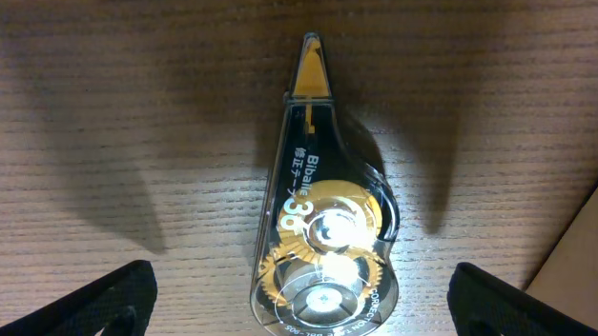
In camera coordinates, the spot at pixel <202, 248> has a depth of 4.1 in.
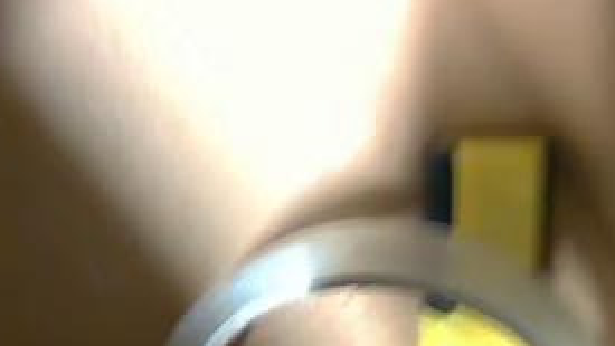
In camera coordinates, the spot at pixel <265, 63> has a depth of 5.6 in.
